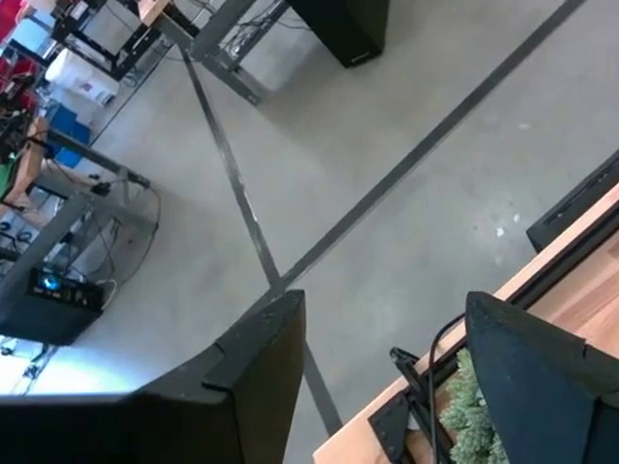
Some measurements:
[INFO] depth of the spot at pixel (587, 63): 143 cm.
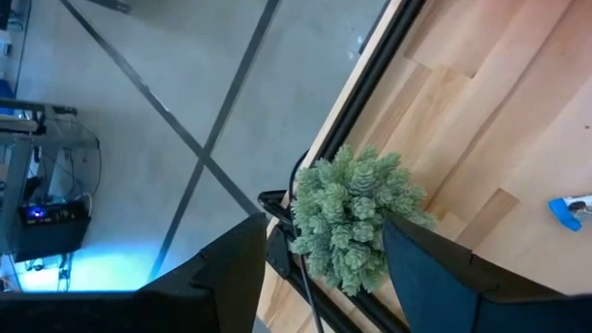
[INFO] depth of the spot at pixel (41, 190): 290 cm.
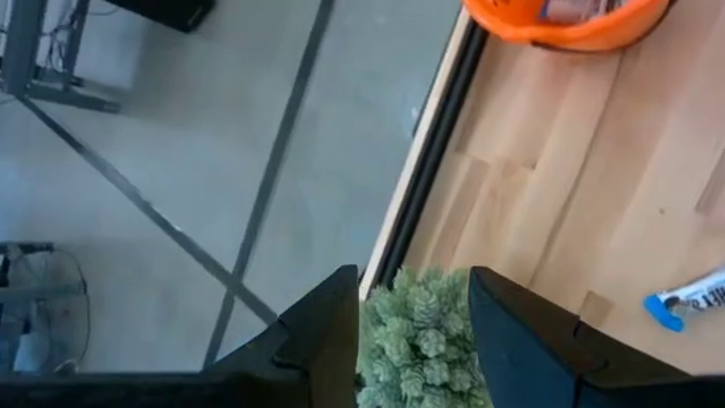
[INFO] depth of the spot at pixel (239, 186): 196 cm.
